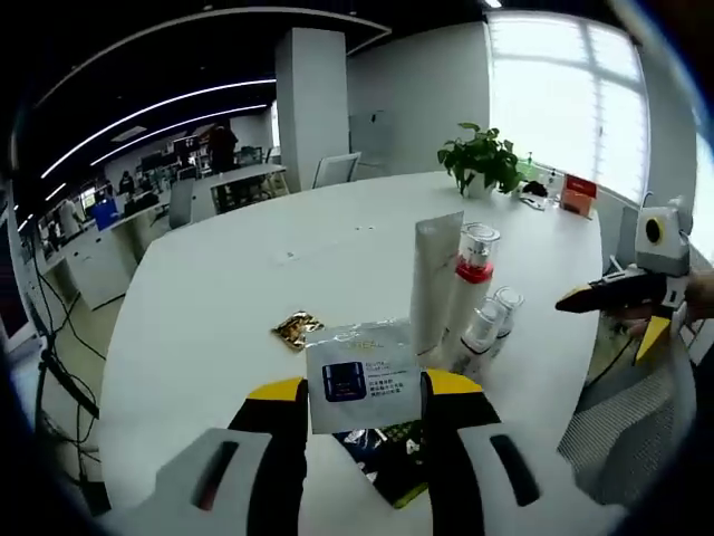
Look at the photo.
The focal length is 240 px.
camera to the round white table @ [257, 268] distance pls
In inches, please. 19.2 in.
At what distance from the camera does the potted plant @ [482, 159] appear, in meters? 0.763 m.
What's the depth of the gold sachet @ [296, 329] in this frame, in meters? 0.331 m.
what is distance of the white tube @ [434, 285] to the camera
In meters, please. 0.203 m.
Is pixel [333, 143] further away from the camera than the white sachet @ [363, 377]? Yes.
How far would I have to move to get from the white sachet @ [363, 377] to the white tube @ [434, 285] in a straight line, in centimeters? 12.0 cm.
